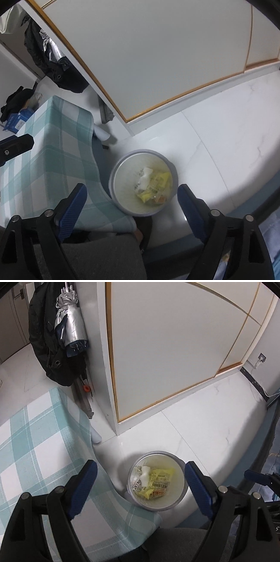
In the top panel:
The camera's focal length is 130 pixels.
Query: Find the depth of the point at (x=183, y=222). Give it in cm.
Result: about 46.9 cm
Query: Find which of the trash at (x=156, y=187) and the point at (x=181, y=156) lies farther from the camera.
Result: the point at (x=181, y=156)
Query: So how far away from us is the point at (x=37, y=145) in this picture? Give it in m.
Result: about 0.285 m
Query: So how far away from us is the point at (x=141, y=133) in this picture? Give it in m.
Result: about 0.708 m
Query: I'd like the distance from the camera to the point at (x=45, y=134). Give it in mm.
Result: about 286 mm
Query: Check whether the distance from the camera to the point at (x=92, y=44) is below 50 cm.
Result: yes
